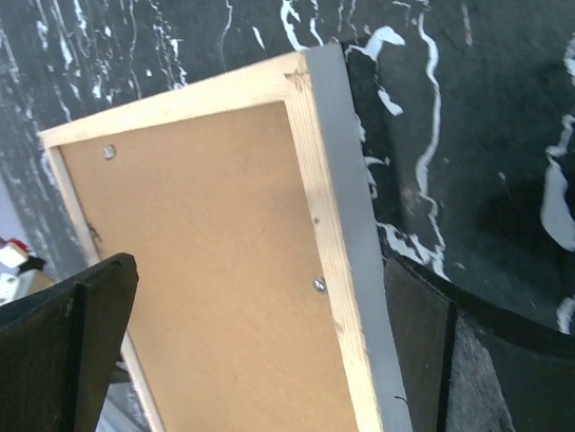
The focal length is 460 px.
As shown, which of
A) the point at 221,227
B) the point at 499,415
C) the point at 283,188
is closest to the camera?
the point at 499,415

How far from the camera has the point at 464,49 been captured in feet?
0.446

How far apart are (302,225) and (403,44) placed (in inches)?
3.45

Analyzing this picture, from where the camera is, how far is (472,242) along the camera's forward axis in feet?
0.519

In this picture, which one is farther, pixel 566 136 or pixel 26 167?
pixel 26 167

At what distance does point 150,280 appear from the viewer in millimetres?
361

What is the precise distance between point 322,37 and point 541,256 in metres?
0.107

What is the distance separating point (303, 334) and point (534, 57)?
166 mm

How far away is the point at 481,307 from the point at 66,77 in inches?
14.40

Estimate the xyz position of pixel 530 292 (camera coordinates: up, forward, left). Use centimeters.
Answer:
(-2.5, 14.9, -7.9)

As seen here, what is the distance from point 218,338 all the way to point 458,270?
0.632 ft

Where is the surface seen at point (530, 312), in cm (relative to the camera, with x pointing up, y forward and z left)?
(-3.2, 15.2, -8.0)

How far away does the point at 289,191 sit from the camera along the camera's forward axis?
201mm

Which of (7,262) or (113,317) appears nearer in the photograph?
(113,317)

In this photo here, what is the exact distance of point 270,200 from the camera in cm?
21.4

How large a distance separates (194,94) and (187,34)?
0.140 feet

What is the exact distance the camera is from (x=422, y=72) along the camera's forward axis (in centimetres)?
14.8

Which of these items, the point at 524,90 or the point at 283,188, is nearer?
the point at 524,90

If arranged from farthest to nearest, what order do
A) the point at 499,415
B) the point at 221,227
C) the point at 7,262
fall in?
the point at 7,262
the point at 221,227
the point at 499,415

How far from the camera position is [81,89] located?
1.142 ft

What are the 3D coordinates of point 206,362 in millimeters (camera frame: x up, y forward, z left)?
(-111, 344, 61)

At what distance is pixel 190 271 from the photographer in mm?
305

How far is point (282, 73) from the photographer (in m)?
0.165
